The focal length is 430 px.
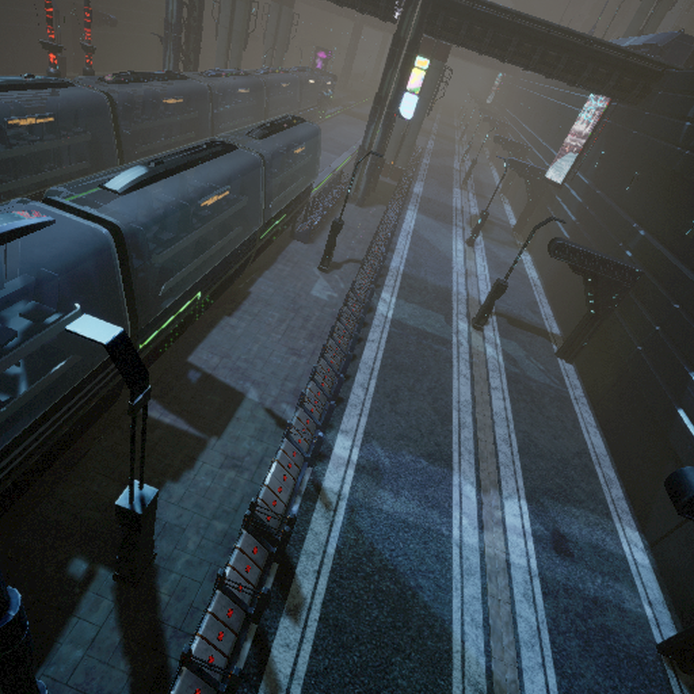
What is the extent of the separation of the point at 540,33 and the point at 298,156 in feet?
44.7

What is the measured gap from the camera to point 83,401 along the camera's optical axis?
914 cm

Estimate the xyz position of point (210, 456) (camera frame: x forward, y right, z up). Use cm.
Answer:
(1083, -342, -270)

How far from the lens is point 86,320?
5172 mm

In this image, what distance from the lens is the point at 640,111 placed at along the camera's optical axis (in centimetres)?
2260

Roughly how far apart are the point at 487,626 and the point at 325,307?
11.8 meters

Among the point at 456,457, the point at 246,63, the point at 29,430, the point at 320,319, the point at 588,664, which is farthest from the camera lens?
the point at 246,63

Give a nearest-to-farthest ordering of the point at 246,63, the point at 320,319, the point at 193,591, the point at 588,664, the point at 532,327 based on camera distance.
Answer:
the point at 193,591
the point at 588,664
the point at 320,319
the point at 532,327
the point at 246,63

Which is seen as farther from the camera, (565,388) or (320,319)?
(565,388)

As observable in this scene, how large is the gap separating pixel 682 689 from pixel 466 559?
5033mm

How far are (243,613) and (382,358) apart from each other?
9793 mm

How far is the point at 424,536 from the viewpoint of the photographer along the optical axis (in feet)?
36.1

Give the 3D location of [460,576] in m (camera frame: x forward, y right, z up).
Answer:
(10.48, 2.61, -5.33)

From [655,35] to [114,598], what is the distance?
37.7 m

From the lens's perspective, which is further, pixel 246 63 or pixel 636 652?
pixel 246 63

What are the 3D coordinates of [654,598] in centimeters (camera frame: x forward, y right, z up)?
(1175, 782, -640)

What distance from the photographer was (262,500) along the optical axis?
955cm

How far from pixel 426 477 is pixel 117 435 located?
26.9ft

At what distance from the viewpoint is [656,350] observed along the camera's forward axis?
15.2 meters

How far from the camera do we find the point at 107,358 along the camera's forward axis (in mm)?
9368

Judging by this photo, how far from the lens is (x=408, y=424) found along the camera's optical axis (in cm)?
1390

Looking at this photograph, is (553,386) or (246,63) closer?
(553,386)

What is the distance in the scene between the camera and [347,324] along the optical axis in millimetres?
16367
